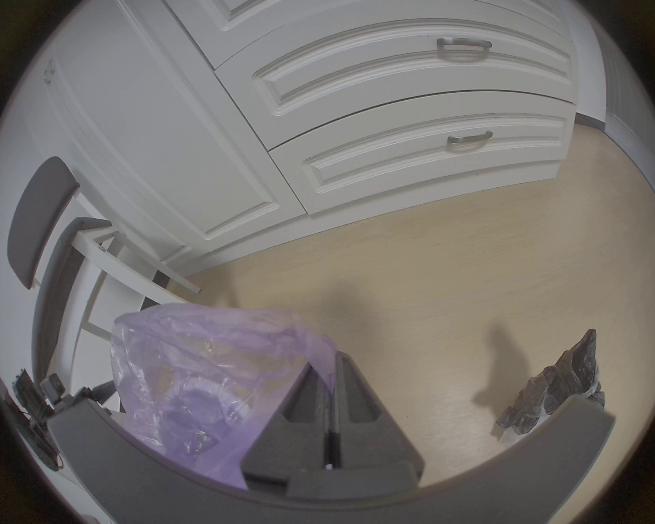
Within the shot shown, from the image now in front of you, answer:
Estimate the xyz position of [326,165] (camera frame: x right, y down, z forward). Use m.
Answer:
(-0.002, -0.197, 0.332)

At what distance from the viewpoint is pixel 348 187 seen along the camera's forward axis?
0.37m

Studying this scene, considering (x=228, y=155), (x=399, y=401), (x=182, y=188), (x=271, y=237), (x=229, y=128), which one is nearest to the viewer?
(x=399, y=401)

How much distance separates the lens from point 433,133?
0.26m

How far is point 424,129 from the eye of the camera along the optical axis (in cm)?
25.9

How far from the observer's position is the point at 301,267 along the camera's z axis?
0.47 m

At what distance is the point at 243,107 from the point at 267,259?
0.41 m

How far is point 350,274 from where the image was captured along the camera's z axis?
396 mm

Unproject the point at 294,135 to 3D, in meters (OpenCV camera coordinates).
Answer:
(-0.059, -0.233, 0.279)

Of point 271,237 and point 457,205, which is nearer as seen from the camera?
point 457,205

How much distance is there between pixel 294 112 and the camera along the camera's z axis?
24.4cm

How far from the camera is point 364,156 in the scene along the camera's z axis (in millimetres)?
313

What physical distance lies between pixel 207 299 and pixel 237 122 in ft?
1.89

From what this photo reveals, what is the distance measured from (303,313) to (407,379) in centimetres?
24.6

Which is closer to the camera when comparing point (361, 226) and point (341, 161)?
point (341, 161)

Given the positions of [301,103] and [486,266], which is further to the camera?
[486,266]

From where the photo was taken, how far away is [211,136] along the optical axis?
0.26m

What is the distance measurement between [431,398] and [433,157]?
0.45 meters

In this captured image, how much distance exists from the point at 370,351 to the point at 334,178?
13.82 inches

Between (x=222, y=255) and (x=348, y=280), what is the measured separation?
483mm

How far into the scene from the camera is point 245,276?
0.54 metres

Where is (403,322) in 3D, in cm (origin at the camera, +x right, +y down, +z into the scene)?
(13.7, 10.8, 29.6)

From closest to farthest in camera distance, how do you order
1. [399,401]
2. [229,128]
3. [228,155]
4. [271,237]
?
[399,401]
[229,128]
[228,155]
[271,237]
